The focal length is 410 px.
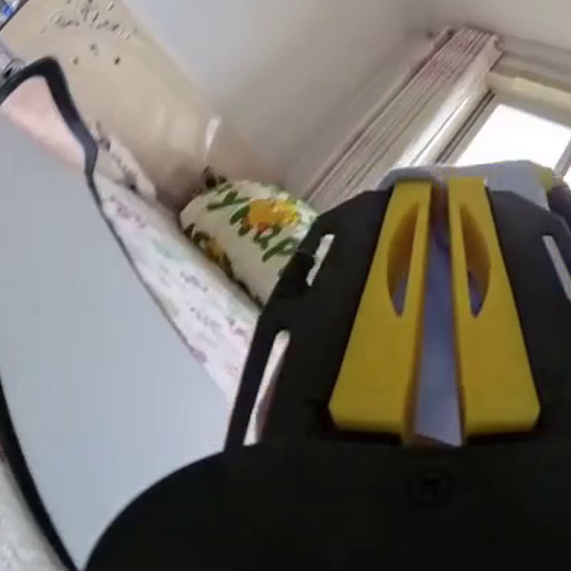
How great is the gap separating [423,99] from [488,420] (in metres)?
2.635

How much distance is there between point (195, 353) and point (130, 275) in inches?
10.23

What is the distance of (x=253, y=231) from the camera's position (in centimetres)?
179.0

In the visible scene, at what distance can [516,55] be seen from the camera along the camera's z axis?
6.820 feet

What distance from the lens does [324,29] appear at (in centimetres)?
228.2

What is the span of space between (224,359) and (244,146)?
5.935ft

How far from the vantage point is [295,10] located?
2104mm

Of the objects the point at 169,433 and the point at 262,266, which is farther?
the point at 262,266

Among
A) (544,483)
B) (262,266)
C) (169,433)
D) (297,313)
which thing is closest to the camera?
(544,483)

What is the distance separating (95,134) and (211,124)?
882 millimetres

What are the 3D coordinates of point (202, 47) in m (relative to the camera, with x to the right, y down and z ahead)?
(-0.513, -1.177, 1.941)

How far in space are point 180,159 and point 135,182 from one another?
0.549 m

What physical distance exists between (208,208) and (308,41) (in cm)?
129.5

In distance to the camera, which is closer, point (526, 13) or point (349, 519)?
point (349, 519)

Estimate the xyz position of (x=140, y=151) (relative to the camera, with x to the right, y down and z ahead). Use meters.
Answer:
(-0.758, -0.606, 1.993)

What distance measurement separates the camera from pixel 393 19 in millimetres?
2530

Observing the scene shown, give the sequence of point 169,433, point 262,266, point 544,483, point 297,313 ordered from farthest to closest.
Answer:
point 262,266, point 169,433, point 297,313, point 544,483

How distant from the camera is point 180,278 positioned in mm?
1259

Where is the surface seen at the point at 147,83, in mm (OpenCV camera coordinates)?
(-741, -913, 1871)

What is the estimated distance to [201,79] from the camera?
2039 mm

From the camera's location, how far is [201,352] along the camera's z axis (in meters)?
0.853

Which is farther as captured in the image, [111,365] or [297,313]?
[111,365]

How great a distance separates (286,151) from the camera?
2.630 metres
